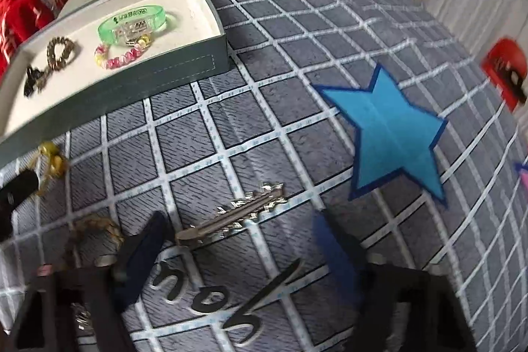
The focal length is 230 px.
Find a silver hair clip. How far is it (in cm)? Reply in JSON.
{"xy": [246, 208], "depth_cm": 12.4}
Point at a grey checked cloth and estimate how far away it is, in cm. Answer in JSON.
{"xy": [182, 151], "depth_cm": 14.3}
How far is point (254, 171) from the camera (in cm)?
13.5
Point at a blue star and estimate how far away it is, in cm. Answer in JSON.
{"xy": [398, 136], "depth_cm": 14.1}
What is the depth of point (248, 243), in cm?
11.7
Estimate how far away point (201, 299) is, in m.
0.104
